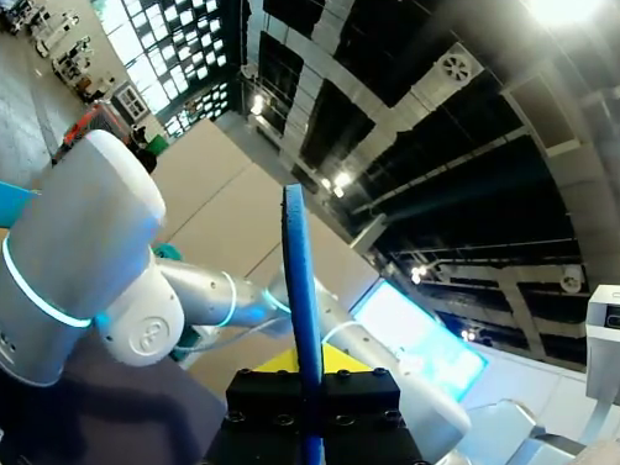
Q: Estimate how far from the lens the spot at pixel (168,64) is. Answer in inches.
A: 200.8
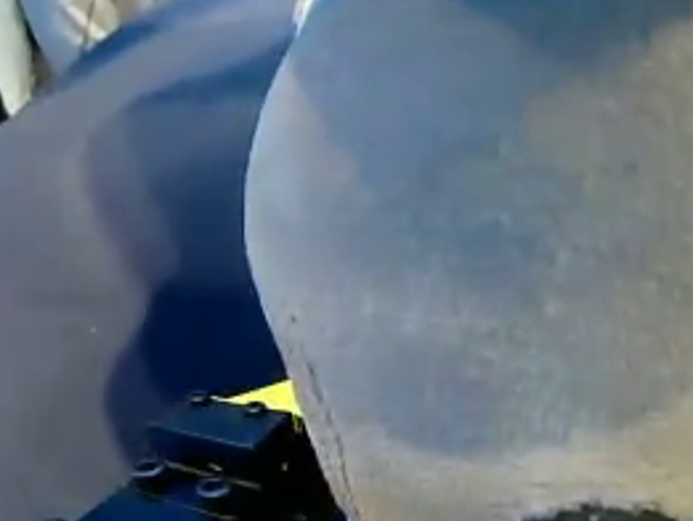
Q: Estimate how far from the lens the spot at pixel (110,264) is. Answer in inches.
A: 8.7
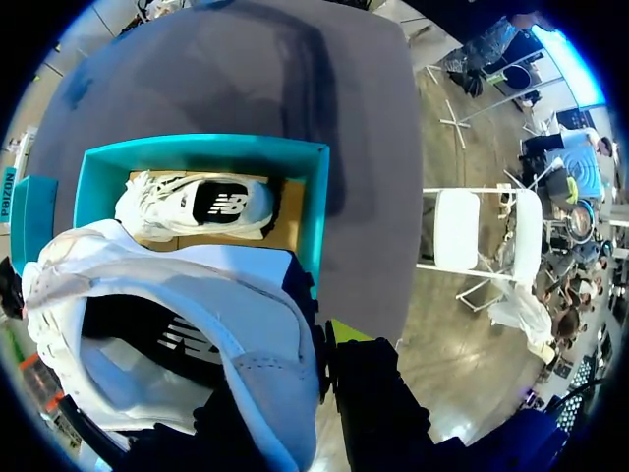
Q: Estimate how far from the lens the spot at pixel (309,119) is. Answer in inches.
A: 13.1
